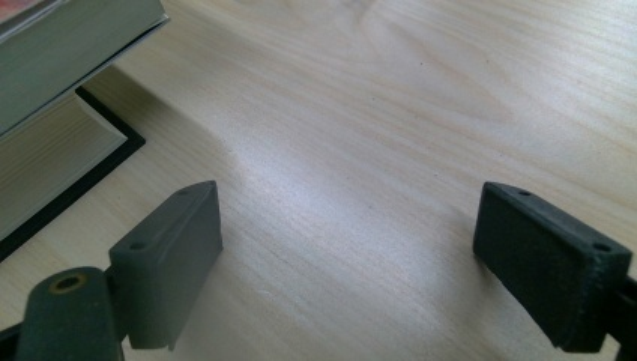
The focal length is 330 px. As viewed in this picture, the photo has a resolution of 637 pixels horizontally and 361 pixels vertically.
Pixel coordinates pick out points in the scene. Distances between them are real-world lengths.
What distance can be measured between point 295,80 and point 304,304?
85 mm

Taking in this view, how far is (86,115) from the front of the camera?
101mm

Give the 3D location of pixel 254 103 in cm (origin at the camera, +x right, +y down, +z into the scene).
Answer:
(-2.5, -3.0, 12.7)

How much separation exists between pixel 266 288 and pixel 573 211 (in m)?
0.102

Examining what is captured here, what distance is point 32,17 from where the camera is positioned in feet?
0.221

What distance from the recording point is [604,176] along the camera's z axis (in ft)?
0.367

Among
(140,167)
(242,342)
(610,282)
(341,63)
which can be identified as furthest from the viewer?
(341,63)

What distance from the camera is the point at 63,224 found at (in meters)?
0.106

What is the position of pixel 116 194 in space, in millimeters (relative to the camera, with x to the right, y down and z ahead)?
(-68, 5, 110)

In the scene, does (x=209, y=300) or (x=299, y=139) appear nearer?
(x=209, y=300)

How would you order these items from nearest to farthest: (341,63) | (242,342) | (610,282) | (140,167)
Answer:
1. (610,282)
2. (242,342)
3. (140,167)
4. (341,63)

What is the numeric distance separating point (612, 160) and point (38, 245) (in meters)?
0.195

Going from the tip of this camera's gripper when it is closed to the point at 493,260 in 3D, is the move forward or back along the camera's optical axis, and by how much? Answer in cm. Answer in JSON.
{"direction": "back", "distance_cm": 2.8}

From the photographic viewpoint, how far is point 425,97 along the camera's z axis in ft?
0.419

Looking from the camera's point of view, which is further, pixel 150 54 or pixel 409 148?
pixel 150 54

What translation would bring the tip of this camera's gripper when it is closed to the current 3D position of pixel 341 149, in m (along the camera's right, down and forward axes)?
(0.000, -0.017, 0.005)

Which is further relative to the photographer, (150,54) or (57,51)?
(150,54)

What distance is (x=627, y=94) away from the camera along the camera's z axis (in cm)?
12.8

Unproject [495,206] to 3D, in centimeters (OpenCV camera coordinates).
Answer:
(4.3, 0.7, 8.0)

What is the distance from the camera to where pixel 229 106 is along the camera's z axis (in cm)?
12.6

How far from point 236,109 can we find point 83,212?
0.063m

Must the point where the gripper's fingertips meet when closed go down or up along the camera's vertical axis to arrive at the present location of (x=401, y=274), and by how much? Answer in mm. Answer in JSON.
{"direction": "down", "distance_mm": 22}

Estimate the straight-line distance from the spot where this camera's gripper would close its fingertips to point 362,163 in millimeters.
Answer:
15

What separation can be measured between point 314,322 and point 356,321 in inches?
0.47

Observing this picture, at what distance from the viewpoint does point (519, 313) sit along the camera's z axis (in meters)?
0.093

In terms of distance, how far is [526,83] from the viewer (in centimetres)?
13.1

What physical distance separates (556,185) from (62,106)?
6.24 inches
